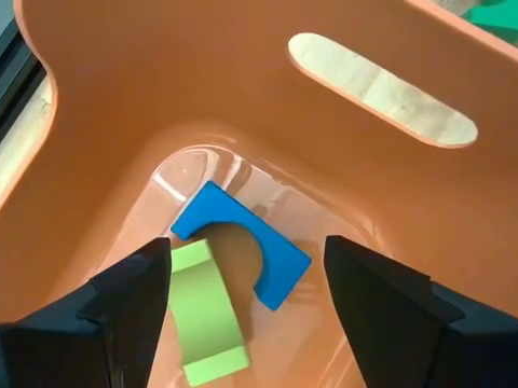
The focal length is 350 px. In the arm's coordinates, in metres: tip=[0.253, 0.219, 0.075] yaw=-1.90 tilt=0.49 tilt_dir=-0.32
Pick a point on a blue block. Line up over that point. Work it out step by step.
Blue block: at (215, 208)
Spot straight below the gripper: (237, 254)
Error right in the picture ≈ -0.011 m
Error up in the picture ≈ 0.020 m
Picture right, in the arm's axes = (cos(yaw), sin(yaw)) = (cos(-1.90), sin(-1.90)) = (-0.323, -0.946)
Picture up, in the arm's axes = (-sin(yaw), cos(yaw)) = (0.946, -0.323)
Move = error right × picture right + error up × picture up = -0.011 × (-0.323, -0.946) + 0.020 × (0.946, -0.323) = (0.022, 0.004) m
Target = tip + move = (0.253, 0.219) + (0.022, 0.004) = (0.275, 0.223) m
Distance to move = √(0.022² + 0.004²) = 0.022 m
Lined up before moving (within 0.02 m)? 0.022 ≥ 0.02, so no
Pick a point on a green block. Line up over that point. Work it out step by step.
Green block: at (209, 334)
Spot straight below the gripper: (237, 254)
Error right in the picture ≈ -0.014 m
Error up in the picture ≈ -0.037 m
Picture right, in the arm's axes = (cos(yaw), sin(yaw)) = (cos(-1.90), sin(-1.90)) = (-0.323, -0.946)
Picture up, in the arm's axes = (-sin(yaw), cos(yaw)) = (0.946, -0.323)
Move = error right × picture right + error up × picture up = -0.014 × (-0.323, -0.946) + (-0.037) × (0.946, -0.323) = (-0.030, 0.025) m
Target = tip + move = (0.253, 0.219) + (-0.030, 0.025) = (0.223, 0.244) m
Distance to move = √((-0.030)² + 0.025²) = 0.039 m
Lined up before moving (within 0.02 m)? 0.039 ≥ 0.02, so no
